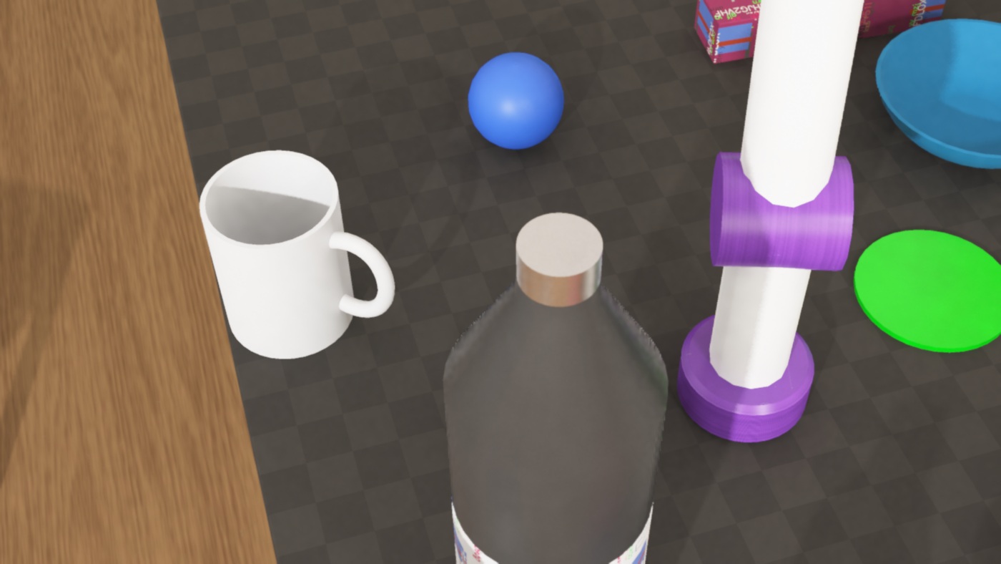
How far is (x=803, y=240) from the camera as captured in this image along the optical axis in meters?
0.656

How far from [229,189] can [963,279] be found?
18.38 inches

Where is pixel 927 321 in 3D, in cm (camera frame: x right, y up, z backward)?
(26.7, -2.4, -82.9)

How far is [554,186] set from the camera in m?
0.917

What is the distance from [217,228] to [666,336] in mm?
284

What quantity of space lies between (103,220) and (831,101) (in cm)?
175.0

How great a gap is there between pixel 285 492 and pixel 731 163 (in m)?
0.313

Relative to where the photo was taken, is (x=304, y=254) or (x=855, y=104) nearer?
(x=304, y=254)

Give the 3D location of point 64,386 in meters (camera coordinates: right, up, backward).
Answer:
(-0.642, -0.153, -1.951)

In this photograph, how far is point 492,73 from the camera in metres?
0.900

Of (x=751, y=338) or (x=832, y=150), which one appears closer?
(x=832, y=150)

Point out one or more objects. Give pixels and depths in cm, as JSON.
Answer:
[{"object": "mug", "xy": [292, 275], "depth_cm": 76.6}, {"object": "coaster", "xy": [931, 290], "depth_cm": 84.5}]

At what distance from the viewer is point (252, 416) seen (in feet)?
2.600

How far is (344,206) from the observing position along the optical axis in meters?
0.907

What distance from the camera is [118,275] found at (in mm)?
2092

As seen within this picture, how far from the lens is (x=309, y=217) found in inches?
32.80

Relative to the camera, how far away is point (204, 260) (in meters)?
2.110

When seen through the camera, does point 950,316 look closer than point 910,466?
No
